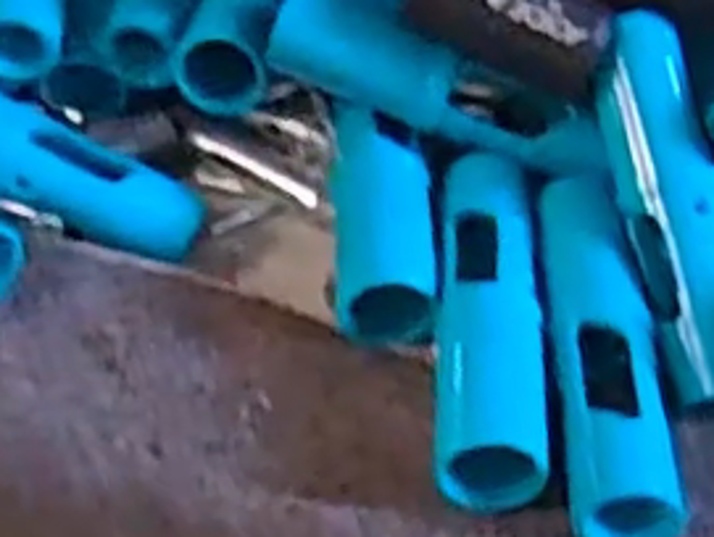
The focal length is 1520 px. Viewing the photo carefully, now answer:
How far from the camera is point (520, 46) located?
1.504 ft

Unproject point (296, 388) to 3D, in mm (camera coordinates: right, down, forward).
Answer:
(-18, 36, 460)

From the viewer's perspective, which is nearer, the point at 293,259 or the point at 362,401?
the point at 362,401

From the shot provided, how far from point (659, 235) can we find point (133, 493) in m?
0.169

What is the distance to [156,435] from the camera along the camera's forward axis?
44.8cm

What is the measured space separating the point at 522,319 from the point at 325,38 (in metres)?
0.112

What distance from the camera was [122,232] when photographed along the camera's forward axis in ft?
1.667

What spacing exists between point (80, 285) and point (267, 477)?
0.104 metres

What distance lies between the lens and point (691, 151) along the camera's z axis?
1.476ft

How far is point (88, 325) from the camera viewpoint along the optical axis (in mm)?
484

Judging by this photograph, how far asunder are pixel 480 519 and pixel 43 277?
173 millimetres

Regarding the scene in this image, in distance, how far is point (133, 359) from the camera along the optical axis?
0.471 m

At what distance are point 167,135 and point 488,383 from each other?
0.188 meters

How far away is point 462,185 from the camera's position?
481 millimetres

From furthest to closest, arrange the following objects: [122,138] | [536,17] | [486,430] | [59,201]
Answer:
[122,138]
[59,201]
[536,17]
[486,430]

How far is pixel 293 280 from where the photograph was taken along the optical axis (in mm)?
516

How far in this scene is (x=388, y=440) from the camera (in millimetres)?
443

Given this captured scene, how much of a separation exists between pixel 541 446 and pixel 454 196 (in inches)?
4.00

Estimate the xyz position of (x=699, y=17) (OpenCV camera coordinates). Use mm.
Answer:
(104, -77, 455)

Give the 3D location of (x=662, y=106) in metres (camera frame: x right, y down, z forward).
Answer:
(0.093, -0.049, 0.455)

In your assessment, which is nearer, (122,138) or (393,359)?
(393,359)

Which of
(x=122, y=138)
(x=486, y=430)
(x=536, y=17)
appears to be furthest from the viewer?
(x=122, y=138)
